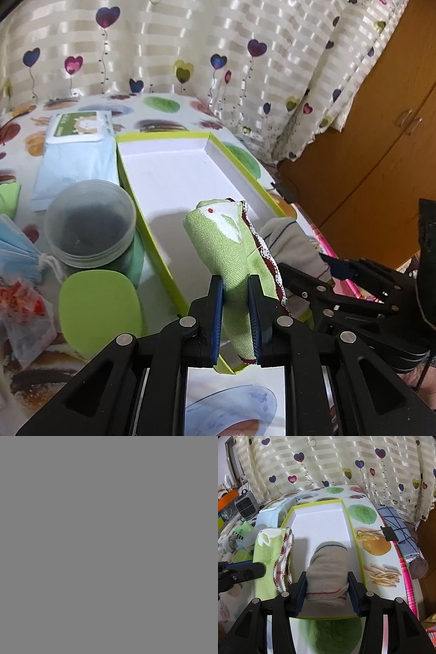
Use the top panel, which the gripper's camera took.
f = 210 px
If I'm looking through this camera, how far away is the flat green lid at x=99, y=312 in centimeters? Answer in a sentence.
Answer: I'd say 8.6 cm.
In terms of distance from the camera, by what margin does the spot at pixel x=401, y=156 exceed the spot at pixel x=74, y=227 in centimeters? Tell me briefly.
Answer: Estimated 43.9 cm.
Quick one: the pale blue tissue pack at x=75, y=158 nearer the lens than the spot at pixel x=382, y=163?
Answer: Yes
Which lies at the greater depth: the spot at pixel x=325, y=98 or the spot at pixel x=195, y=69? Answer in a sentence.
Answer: The more distant is the spot at pixel x=325, y=98.
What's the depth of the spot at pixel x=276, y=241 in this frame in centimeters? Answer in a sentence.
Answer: That's 18.7 cm.
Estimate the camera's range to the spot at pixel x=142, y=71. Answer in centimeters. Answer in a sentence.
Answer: The spot at pixel x=142, y=71 sits about 41.7 cm away.
